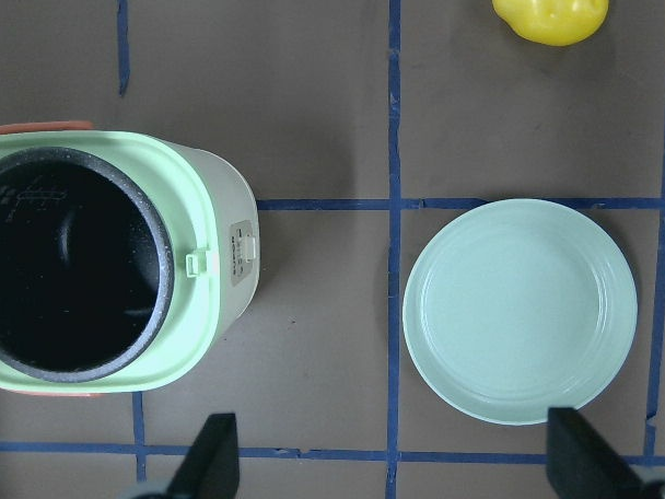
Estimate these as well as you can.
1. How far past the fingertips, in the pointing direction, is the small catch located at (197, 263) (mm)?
Roughly 138 millimetres.
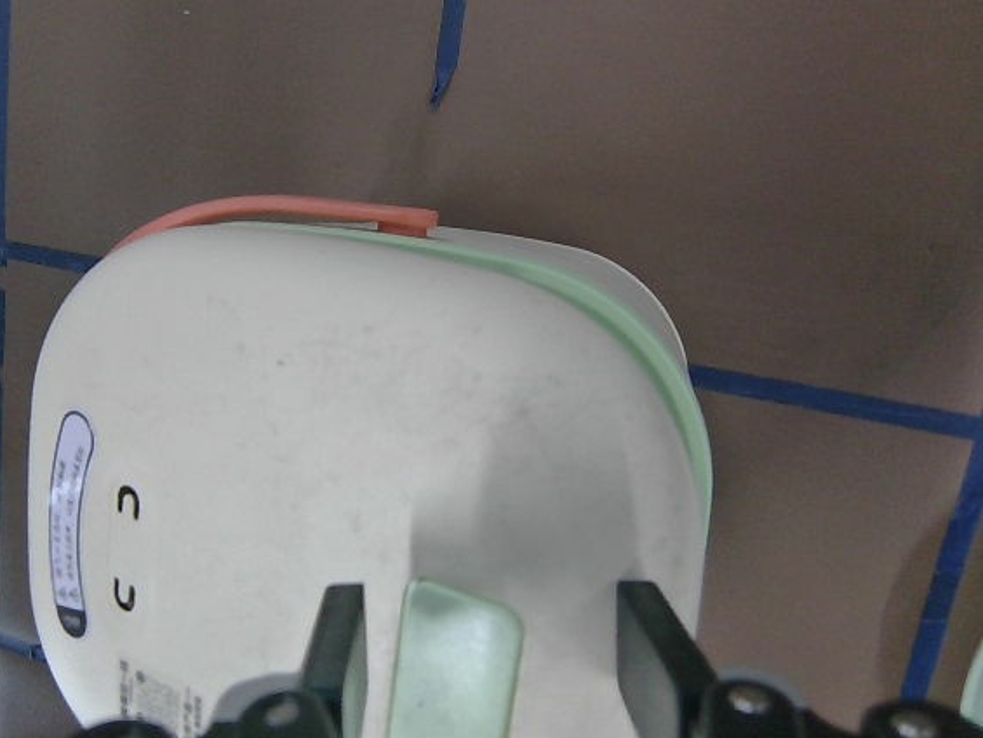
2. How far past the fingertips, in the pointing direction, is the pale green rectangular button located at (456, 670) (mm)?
Roughly 26 millimetres.
